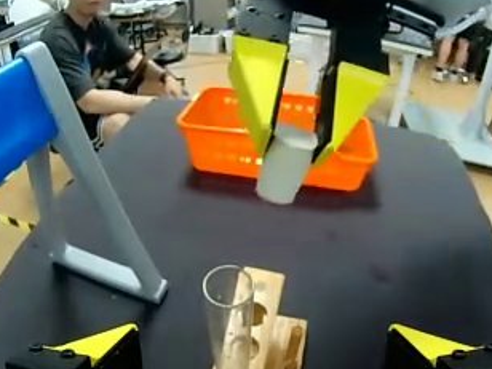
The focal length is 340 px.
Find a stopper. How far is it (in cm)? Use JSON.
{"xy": [288, 160], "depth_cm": 11.5}
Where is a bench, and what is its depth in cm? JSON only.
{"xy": [404, 270], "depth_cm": 39.8}
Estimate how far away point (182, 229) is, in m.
0.44
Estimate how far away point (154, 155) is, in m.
0.56
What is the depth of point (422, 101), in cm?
283.9
